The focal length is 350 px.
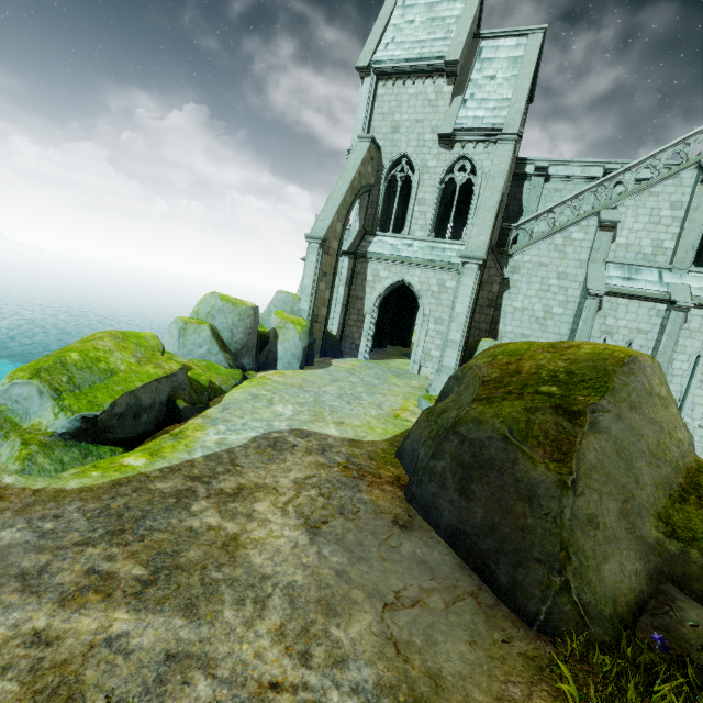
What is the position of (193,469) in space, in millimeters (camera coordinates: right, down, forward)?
(-2703, 2025, 6027)

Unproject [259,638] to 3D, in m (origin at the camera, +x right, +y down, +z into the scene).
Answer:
(-0.88, 2.77, 3.38)

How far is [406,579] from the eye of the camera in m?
4.46

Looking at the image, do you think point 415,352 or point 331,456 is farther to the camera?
point 415,352

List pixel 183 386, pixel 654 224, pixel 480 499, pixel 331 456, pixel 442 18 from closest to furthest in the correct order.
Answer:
1. pixel 480 499
2. pixel 331 456
3. pixel 183 386
4. pixel 654 224
5. pixel 442 18

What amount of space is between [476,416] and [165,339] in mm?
10280

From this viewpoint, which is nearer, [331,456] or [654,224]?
[331,456]

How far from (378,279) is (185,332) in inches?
435

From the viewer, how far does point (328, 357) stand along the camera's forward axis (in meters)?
18.9

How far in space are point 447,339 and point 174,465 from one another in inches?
433

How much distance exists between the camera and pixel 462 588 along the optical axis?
4.48 metres

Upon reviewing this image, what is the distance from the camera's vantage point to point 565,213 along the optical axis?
19266 millimetres

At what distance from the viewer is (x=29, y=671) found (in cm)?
274

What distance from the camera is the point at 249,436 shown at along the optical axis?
25.2 feet

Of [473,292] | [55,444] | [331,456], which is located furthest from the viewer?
[473,292]

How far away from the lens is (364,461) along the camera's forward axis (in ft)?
24.5

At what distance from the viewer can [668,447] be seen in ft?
19.7

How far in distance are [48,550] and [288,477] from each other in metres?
3.30

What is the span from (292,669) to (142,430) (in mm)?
5835

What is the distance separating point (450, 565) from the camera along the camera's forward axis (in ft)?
15.9

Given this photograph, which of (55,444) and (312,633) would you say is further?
(55,444)

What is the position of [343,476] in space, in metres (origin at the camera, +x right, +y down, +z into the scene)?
(-0.16, 2.38, 6.72)

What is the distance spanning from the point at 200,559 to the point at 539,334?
716 inches
